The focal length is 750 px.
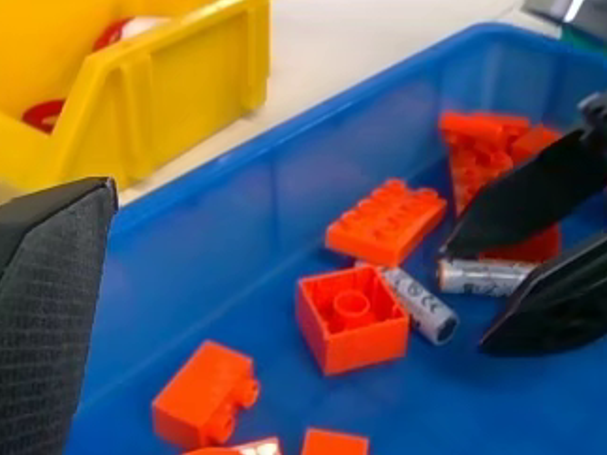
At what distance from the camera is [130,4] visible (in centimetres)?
44.0

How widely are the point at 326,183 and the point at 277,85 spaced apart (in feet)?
0.521

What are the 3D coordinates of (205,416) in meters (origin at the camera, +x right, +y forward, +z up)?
(-0.029, 0.232, -0.057)

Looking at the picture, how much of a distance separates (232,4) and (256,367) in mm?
180

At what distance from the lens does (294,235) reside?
0.303m

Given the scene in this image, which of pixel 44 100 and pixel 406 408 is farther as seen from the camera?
pixel 44 100

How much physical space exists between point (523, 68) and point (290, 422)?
0.219m

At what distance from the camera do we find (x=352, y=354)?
25.9 cm

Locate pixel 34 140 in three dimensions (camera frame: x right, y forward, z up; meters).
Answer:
(-0.113, 0.311, 0.037)

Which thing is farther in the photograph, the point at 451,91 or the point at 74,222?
the point at 451,91

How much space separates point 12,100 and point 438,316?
25.8cm

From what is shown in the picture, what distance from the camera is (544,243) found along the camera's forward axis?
29.5 centimetres

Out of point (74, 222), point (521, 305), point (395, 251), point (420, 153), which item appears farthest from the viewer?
point (420, 153)

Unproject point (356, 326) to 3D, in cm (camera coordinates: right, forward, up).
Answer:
(1.8, 26.2, -3.4)

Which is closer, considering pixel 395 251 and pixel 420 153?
pixel 395 251

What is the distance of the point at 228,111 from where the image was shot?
0.396 meters

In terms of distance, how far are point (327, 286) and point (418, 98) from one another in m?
0.113

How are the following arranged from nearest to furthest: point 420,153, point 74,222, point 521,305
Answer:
point 74,222 → point 521,305 → point 420,153

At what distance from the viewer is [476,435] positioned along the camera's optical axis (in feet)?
0.798

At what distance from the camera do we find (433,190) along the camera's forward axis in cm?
32.8

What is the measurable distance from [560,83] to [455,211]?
92 mm

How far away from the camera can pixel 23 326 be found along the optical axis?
2.84 inches

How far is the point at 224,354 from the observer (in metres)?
0.249
